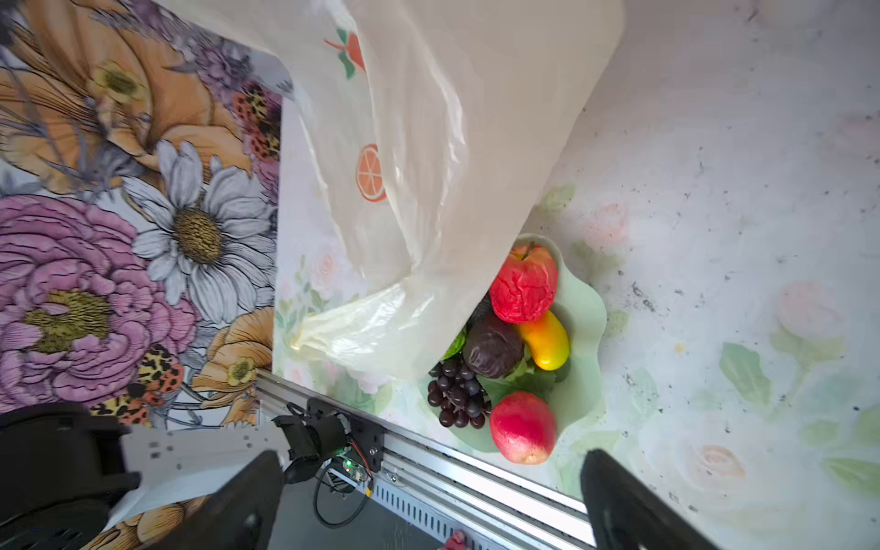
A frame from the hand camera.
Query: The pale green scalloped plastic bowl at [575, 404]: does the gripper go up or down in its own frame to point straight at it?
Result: Move down.
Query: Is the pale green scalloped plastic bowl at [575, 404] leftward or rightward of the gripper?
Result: Easy: right.
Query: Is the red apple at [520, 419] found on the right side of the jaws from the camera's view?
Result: yes
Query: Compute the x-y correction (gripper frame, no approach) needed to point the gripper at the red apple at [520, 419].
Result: Move the gripper 8.3 centimetres right and 13.2 centimetres down.
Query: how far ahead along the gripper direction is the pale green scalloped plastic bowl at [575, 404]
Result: Approximately 15.5 centimetres.
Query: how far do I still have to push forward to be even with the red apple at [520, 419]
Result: 13.6 centimetres along the approach axis.
